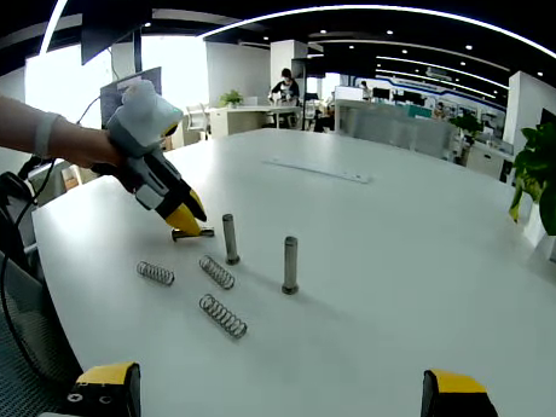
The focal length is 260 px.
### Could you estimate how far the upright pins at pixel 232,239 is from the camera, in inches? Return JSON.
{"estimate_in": 10.8}

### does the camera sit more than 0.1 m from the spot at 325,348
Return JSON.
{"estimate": true}

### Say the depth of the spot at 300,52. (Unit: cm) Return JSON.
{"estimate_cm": 468.8}

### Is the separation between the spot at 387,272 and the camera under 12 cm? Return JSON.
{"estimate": false}

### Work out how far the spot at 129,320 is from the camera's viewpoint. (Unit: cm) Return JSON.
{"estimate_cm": 20.0}

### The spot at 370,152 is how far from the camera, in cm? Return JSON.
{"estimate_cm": 85.1}

